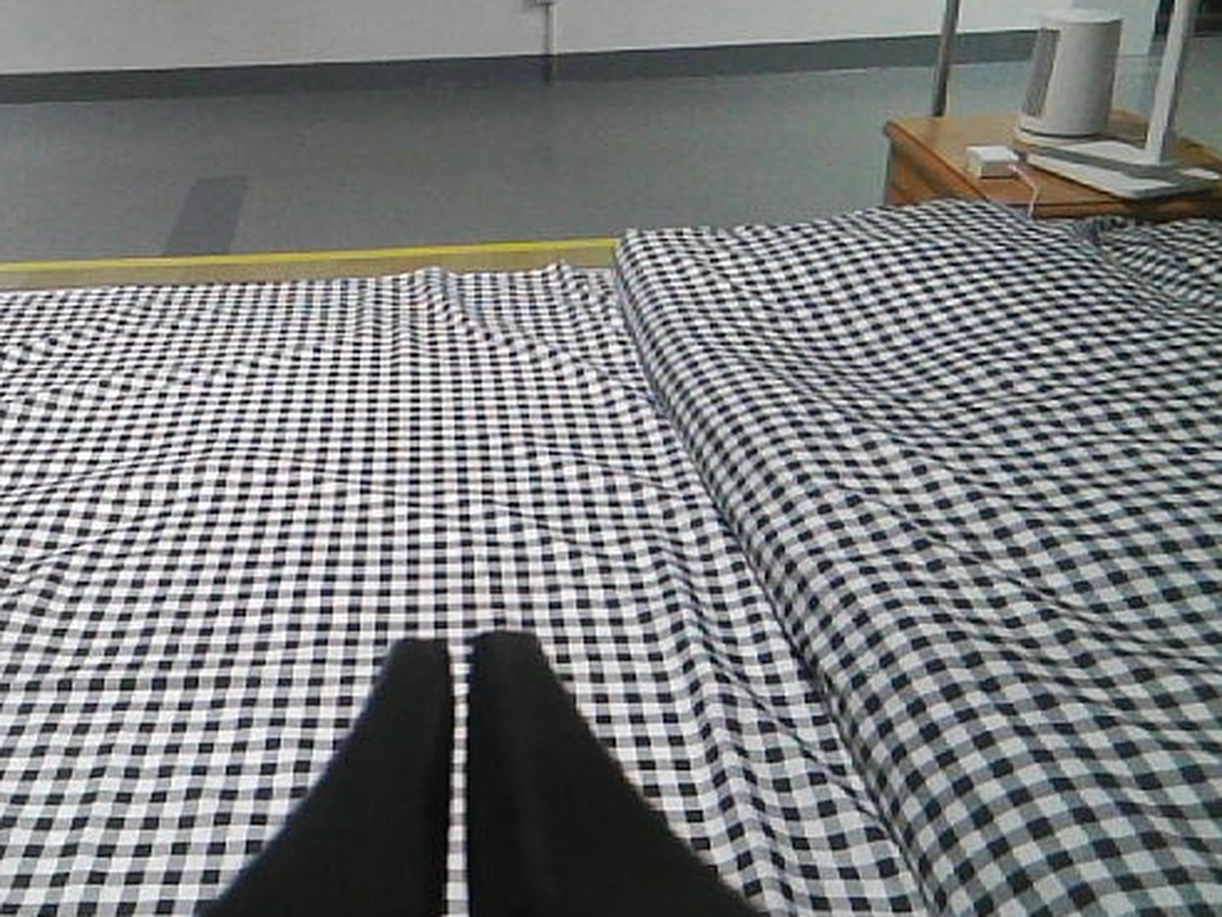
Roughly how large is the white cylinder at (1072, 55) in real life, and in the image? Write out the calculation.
True size ~ 17.3 cm
Edges: (1062, 135), (1078, 12)
Apparent size = sqrt((1078 - 1062)**2 + (135 - 12)**2) = 124 px
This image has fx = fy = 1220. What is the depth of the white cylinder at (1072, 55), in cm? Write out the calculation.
Depth = focal length * true size / apparent size = 1220 * 17.3 / 124 = 170.2 cm
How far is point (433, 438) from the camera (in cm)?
110.7
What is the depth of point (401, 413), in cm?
114.9
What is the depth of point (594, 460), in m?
1.059
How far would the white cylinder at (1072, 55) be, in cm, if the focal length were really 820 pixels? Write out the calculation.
Depth = focal length * true size / apparent size = 820 * 17.3 / 124 = 114.4 cm
